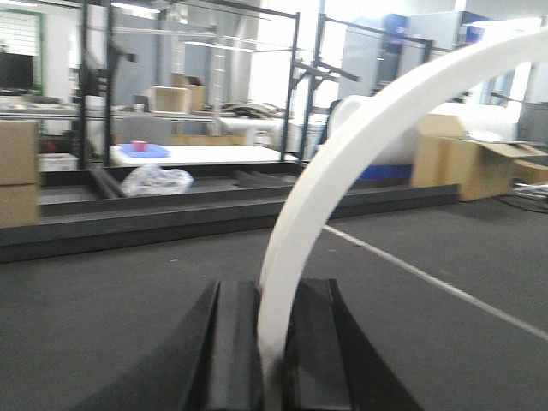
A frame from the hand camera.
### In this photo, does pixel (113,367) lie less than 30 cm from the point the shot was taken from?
No.

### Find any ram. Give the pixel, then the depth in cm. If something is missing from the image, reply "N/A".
N/A

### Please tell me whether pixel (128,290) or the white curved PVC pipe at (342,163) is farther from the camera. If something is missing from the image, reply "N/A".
Pixel (128,290).

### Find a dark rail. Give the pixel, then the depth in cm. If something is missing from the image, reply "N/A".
(215,215), 105 cm

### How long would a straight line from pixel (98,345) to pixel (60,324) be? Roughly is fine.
9 cm.

